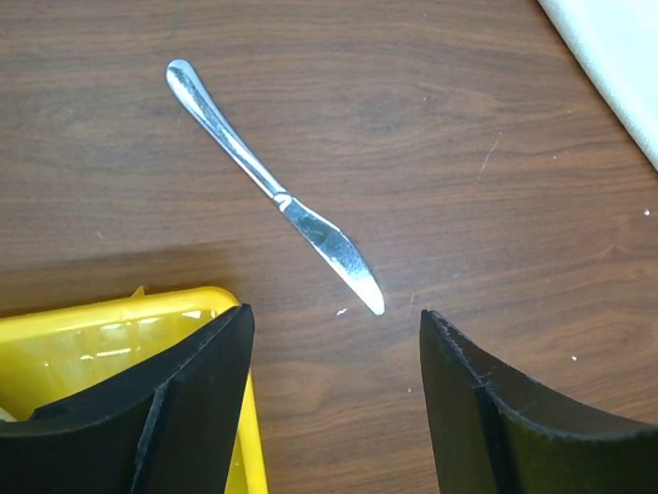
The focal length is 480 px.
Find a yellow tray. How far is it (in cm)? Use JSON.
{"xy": [50, 355], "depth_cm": 31.0}
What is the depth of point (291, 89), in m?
0.323
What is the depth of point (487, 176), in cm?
36.6
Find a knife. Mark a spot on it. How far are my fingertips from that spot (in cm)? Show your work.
Where the fingertips would meet: at (334, 318), depth ≈ 14.8 cm
Knife: at (327, 239), depth ≈ 34.4 cm
Forward = object depth - fingertip depth = 34.4 - 14.8 = 19.6 cm
Right of the fingertips ≈ -1.6 cm
Down from the fingertips ≈ -2.5 cm
Total distance = √(forward² + right² + down²) = √(19.6² + (-1.6)² + (-2.5)²) = 19.8 cm
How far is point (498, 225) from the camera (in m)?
0.374
